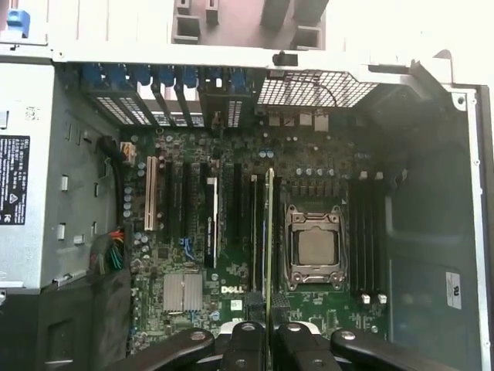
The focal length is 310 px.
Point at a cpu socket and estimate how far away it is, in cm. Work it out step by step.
Location: (314, 235)
Edge pixels: (314, 213), (315, 283)
Size in pixels = √((315 - 314)² + (283 - 213)²) = 70 px
True size ≈ 8.4 cm
Depth = focal length × true size / size in pixels = 310 × 8.4 / 70 = 37.2 cm
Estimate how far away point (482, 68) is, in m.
0.247
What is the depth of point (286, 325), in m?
0.115
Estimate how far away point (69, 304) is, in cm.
22.6
